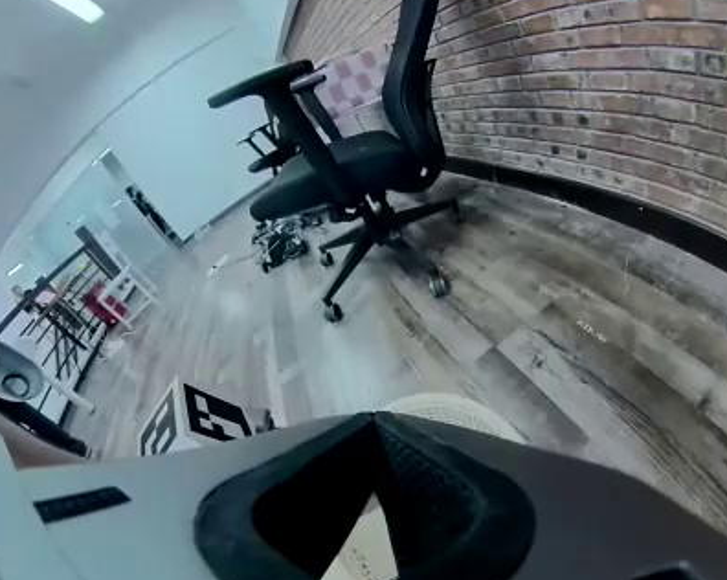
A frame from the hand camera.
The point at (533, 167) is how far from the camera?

0.889 m.

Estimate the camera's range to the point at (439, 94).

1.093 m.

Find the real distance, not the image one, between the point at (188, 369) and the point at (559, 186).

1.794 m.

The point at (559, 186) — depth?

0.818 m.

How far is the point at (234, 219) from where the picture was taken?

3.134 m.

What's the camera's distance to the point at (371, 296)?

0.987 m.

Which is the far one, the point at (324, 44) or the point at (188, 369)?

The point at (324, 44).

